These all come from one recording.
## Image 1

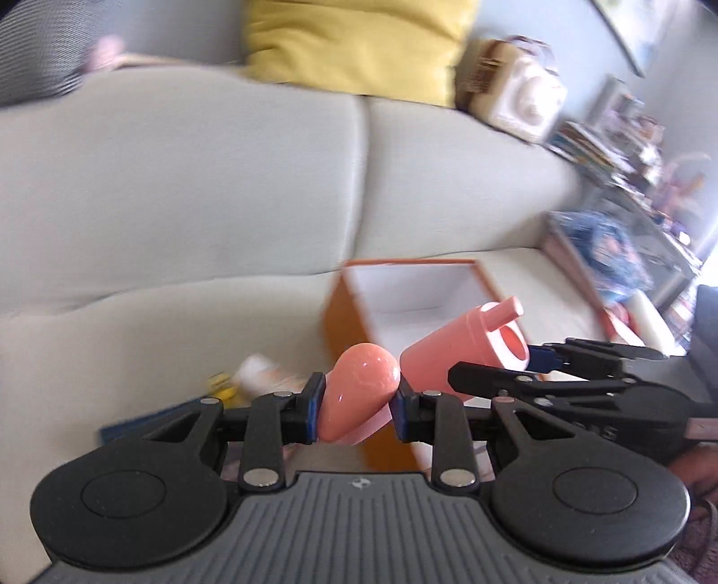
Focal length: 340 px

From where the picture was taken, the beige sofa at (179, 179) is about 34.8 cm away.
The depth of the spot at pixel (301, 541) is 4.1 cm.
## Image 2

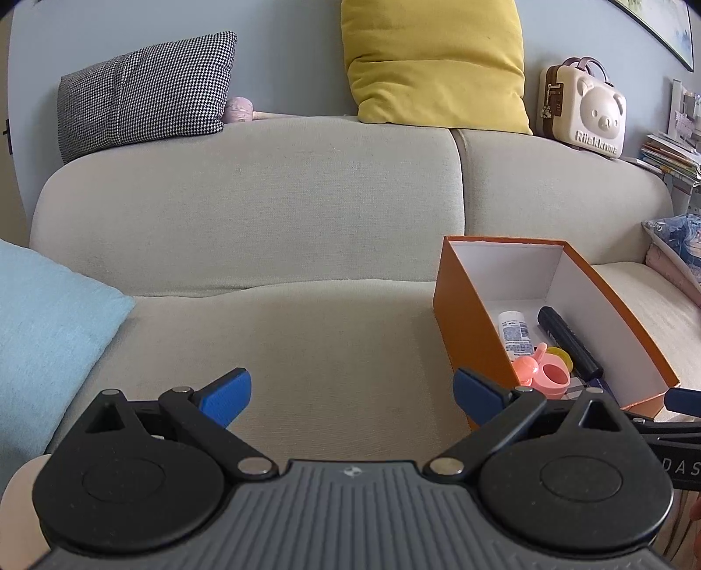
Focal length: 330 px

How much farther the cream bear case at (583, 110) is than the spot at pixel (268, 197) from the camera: 12.9 cm.
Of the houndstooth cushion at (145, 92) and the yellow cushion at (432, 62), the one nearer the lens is the houndstooth cushion.
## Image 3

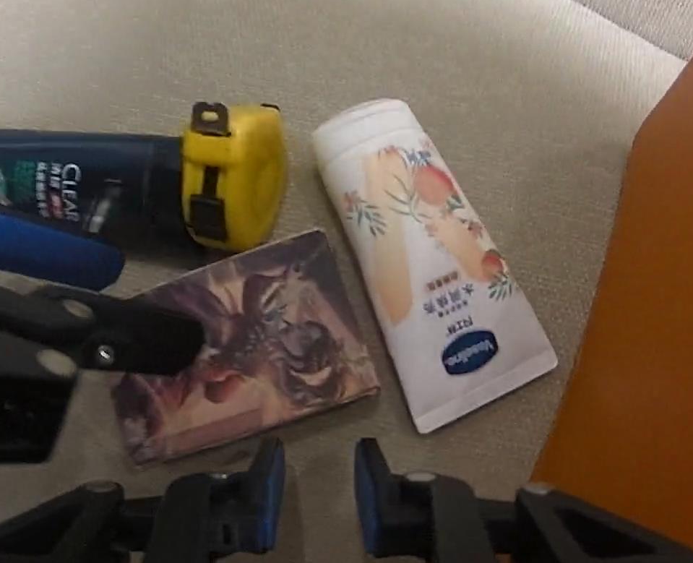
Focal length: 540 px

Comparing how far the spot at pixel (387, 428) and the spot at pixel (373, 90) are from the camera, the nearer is the spot at pixel (387, 428).
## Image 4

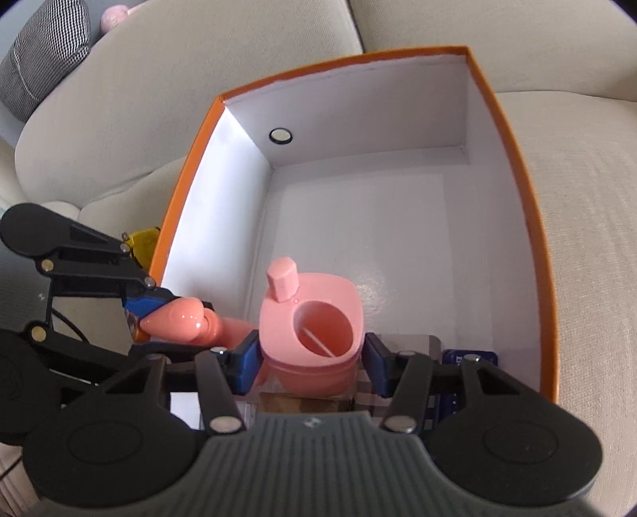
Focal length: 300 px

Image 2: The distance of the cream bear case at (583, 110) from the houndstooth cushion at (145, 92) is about 103.9 cm.
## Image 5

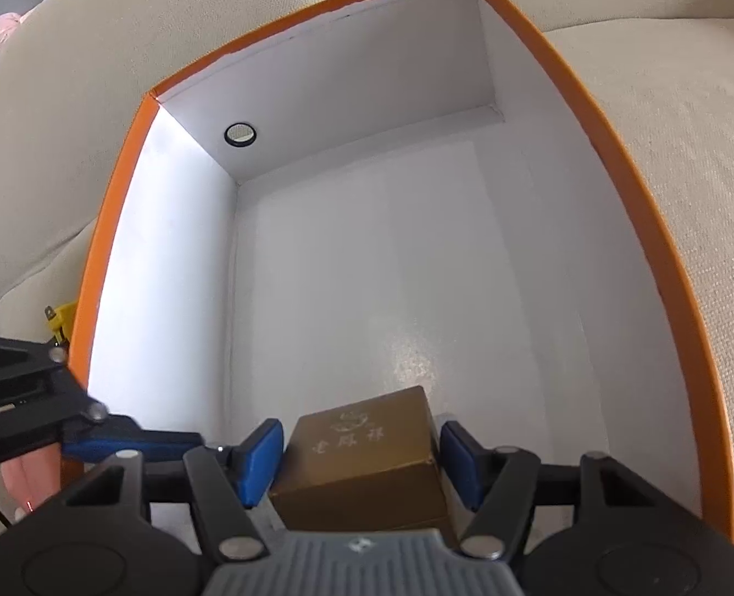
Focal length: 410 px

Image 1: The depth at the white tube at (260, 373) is 34.7 cm.
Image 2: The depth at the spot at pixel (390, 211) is 56.7 cm.
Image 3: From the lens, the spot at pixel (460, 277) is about 15.5 cm away.
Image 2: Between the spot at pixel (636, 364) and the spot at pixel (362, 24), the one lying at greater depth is the spot at pixel (362, 24).
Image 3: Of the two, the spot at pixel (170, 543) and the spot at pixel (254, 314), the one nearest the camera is the spot at pixel (170, 543).
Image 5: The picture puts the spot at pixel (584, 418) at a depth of 17.6 cm.
